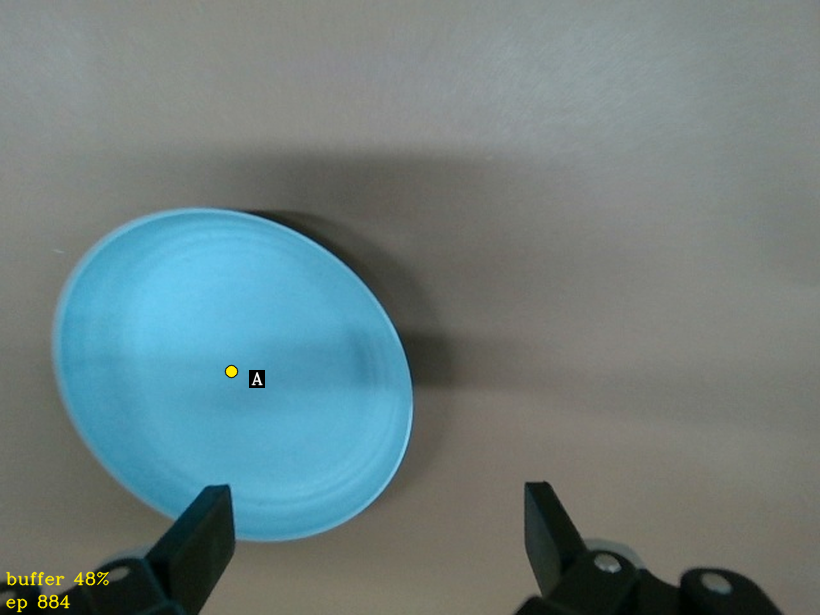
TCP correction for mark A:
3.7 inches left, 0.4 inches up
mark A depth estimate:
11.2 inches
